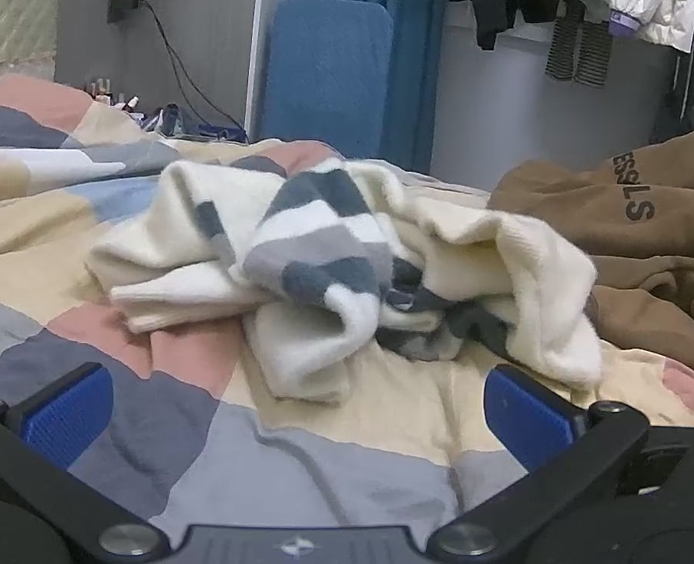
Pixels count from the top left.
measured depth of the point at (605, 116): 227 centimetres
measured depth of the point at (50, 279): 49 centimetres
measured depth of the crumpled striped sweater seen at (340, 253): 43 centimetres
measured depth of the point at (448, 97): 245 centimetres
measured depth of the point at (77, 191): 61 centimetres
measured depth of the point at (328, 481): 33 centimetres
